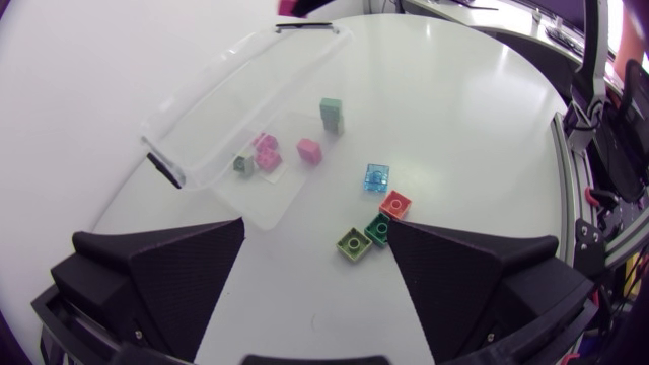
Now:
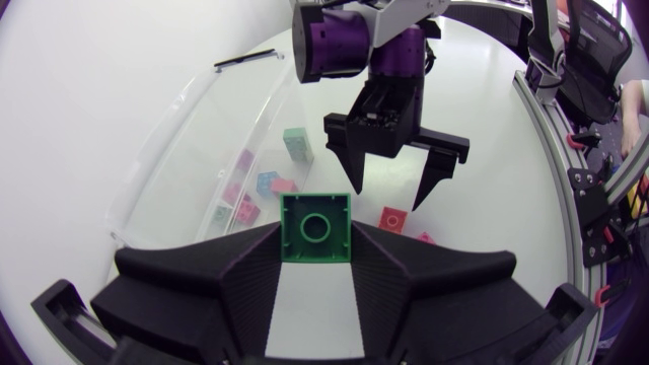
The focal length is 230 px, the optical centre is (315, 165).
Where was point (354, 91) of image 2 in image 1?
[402, 89]
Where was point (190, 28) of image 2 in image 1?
out of view
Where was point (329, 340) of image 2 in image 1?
[299, 297]
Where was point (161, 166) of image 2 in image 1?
[205, 98]
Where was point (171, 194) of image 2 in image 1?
[206, 124]
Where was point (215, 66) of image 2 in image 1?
[276, 26]
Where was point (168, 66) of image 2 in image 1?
[234, 20]
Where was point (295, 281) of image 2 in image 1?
[290, 233]
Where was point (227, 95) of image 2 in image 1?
[281, 55]
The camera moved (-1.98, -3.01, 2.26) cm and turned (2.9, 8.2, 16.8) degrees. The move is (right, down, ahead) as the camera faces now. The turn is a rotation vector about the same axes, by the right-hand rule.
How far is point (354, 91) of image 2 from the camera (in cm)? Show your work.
Same point in image 1: (402, 89)
Lens distortion: too large to triangulate
Depth by eye ≈ 46.1 cm
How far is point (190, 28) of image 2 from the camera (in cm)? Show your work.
Same point in image 1: out of view, so can't triangulate
Depth by eye ≈ 56.6 cm
